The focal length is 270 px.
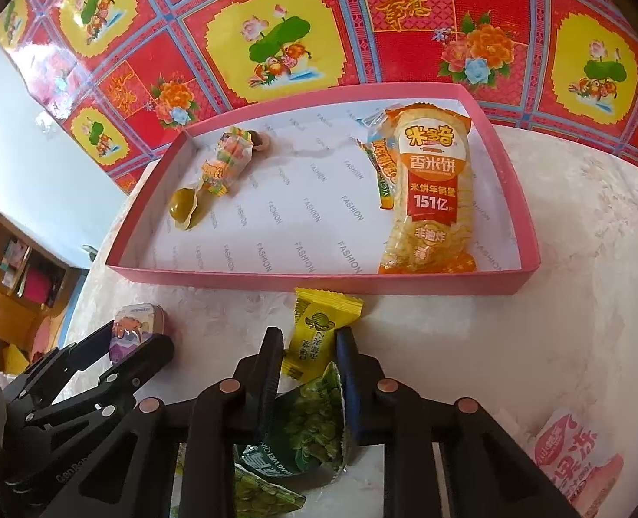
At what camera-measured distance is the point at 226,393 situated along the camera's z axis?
0.228ft

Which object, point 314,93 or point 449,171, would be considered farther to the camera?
point 314,93

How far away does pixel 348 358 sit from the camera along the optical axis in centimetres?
9.3

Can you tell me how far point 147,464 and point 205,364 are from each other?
0.109m

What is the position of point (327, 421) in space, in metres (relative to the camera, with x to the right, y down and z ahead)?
(0.004, 0.064, 0.092)

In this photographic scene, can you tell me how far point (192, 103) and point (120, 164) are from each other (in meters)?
0.199

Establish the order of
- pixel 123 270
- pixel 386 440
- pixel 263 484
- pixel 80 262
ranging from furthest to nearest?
pixel 80 262 → pixel 123 270 → pixel 263 484 → pixel 386 440

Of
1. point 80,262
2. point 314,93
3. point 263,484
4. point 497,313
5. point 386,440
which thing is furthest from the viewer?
point 80,262

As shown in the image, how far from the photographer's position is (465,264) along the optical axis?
126 mm

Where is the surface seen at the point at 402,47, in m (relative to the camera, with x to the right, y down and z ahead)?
(0.067, -0.168, 0.156)

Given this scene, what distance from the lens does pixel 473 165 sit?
0.531 ft

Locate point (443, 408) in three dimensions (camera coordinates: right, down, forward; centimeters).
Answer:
(3.9, 4.6, 6.6)

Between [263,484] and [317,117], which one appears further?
[317,117]

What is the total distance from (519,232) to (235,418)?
0.492ft

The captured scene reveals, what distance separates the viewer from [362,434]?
0.061m

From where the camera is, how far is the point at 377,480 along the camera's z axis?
0.300ft

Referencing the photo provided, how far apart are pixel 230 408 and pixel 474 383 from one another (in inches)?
4.30

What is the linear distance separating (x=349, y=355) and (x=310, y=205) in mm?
112

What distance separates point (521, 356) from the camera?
0.101 metres

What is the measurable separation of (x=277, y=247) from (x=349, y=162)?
84mm

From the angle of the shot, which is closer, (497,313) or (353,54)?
(497,313)

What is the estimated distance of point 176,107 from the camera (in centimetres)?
23.2

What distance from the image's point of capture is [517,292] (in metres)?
0.117
